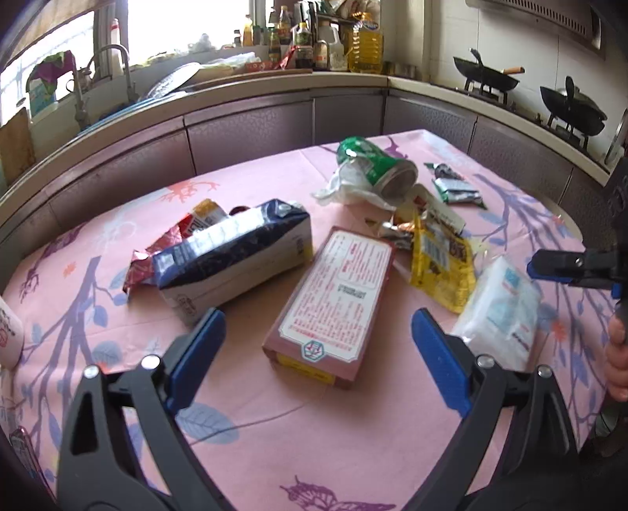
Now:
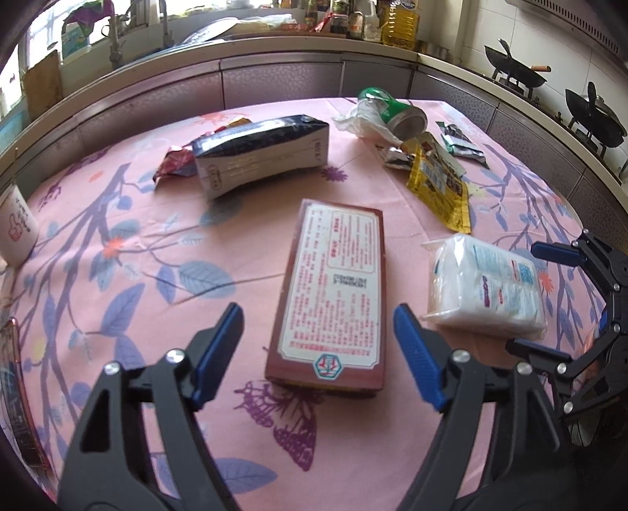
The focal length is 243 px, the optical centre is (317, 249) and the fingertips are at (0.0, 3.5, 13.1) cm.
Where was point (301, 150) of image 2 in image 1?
[280, 253]
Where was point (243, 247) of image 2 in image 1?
[236, 384]
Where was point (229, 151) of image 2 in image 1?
[195, 276]
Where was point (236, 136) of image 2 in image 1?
[201, 251]
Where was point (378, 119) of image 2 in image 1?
[363, 180]
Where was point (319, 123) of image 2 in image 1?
[297, 214]
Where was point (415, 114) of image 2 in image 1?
[405, 169]
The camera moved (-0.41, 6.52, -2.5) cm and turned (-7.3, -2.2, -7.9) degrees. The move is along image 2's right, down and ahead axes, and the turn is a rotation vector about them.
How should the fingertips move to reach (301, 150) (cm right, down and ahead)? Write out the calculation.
Same point in image 1: (280, 253)
Lens distortion: too large to triangulate
Estimated depth ~ 20.4 cm
Right of the camera ~ -1.5 cm
Down from the camera ~ -8.8 cm
Offset = (right, down, depth) - fingertips = (-1.5, -8.8, 20.4) - (0.0, 3.5, 13.1) = (-1.5, -12.3, 7.3) cm
Between the fingers? no
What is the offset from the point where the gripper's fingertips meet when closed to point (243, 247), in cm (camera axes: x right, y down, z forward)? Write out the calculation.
Same point in image 1: (236, 384)
Lens distortion: too large to triangulate
Estimated depth ~ 17.3 cm
Right of the camera ~ -5.5 cm
Down from the camera ~ -0.2 cm
Offset = (right, down, depth) - fingertips = (-5.5, -0.2, 17.3) - (0.0, 3.5, 13.1) = (-5.5, -3.7, 4.2) cm
Between the fingers? no
